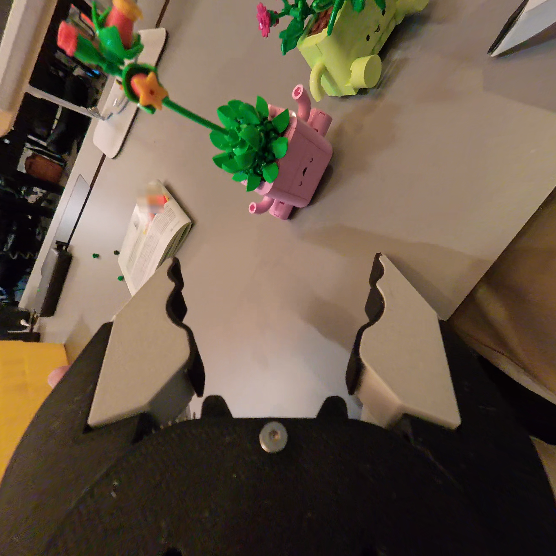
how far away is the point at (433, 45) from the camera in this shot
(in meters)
0.148 meters
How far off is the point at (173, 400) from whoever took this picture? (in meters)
0.064 meters
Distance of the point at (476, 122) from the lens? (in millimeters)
130 millimeters
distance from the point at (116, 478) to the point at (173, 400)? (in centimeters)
2.1 centimeters
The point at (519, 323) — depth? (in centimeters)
11.2 centimeters
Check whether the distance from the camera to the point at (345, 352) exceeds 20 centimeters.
no
